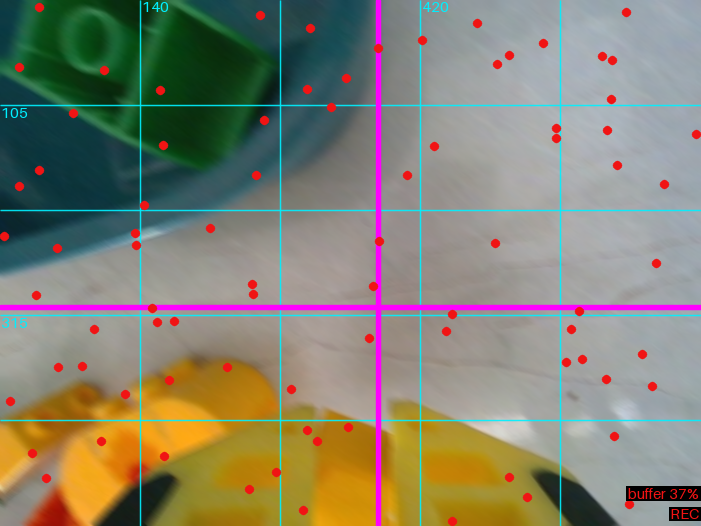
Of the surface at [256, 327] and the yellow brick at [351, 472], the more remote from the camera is the surface at [256, 327].
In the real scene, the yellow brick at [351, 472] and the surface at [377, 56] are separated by 11 cm, point to point.
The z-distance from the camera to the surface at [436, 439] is 7 cm.
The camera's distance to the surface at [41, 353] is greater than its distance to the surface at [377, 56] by 4 cm.
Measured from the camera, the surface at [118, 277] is 15 cm away.
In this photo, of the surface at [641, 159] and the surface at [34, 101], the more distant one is the surface at [34, 101].
